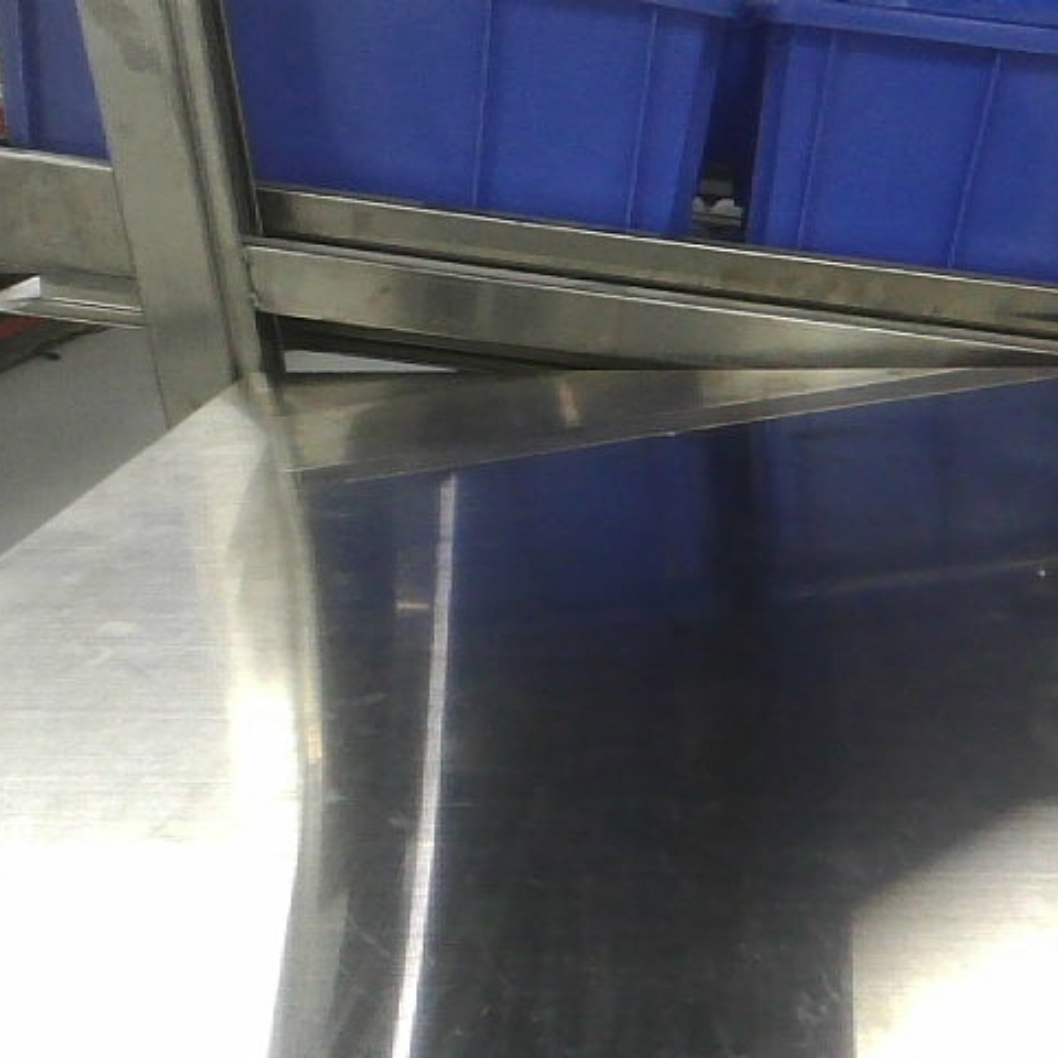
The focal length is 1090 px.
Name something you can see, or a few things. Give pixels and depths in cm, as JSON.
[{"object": "blue bin", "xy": [51, 93], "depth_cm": 70.4}]
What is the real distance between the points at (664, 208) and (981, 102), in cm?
20.9
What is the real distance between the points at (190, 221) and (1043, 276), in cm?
53.2
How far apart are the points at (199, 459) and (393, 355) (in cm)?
14.2
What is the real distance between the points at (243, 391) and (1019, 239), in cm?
50.4
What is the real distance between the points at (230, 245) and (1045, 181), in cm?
50.6
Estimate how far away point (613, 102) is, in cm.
68.4
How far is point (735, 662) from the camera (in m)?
0.356
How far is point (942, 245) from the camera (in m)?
0.710
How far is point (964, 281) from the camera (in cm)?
69.9
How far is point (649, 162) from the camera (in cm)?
69.5
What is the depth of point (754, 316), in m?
0.686
